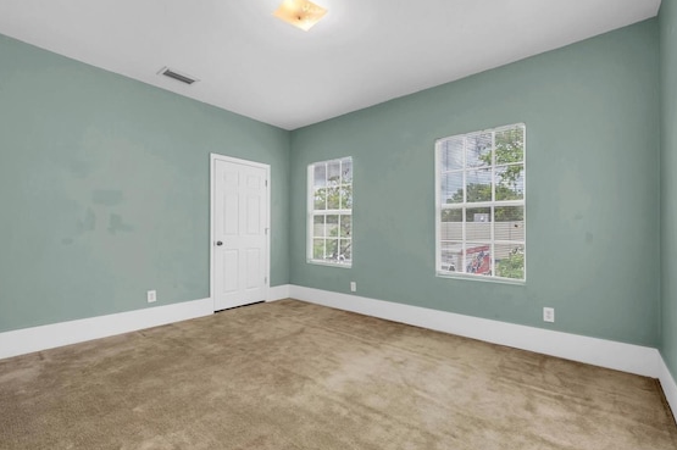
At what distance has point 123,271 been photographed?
363cm

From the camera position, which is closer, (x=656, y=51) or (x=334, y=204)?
(x=656, y=51)

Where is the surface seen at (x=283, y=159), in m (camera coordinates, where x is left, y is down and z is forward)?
(0.91, -1.10, 5.39)

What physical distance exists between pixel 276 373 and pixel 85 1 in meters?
3.16

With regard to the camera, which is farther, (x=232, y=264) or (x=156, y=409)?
(x=232, y=264)

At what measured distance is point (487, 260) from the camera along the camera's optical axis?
3.34 m

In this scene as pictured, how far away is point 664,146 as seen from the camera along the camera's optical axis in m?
2.24

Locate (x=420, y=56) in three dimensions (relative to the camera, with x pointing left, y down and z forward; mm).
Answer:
(-798, -1635, 3099)

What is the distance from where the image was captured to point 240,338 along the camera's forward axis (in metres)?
3.40

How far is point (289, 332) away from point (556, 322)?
2.64m

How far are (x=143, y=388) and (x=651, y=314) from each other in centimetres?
387

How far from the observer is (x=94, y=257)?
3429 millimetres

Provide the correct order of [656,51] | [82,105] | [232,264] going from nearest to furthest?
[656,51], [82,105], [232,264]

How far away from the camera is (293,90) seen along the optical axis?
3926mm

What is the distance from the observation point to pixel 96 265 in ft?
11.3

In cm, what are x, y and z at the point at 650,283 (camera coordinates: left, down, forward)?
(-244, 46, 243)

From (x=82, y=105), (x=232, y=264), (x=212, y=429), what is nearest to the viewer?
(x=212, y=429)

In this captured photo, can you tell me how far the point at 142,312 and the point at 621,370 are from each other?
184 inches

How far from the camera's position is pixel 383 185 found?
4225mm

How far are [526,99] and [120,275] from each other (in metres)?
4.59

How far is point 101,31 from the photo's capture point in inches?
111

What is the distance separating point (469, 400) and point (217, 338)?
250cm

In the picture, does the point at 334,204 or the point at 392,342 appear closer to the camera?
the point at 392,342
